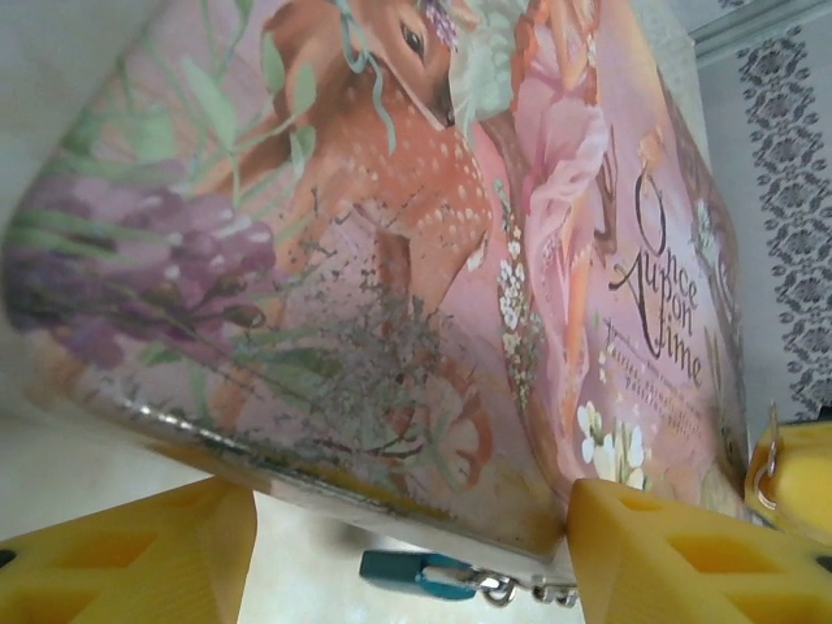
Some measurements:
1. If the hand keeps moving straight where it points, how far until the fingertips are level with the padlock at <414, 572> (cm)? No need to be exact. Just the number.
2
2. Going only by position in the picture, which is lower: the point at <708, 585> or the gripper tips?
The point at <708, 585>.
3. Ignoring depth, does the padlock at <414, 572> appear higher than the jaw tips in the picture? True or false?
False.
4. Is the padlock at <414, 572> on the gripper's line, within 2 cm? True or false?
False.
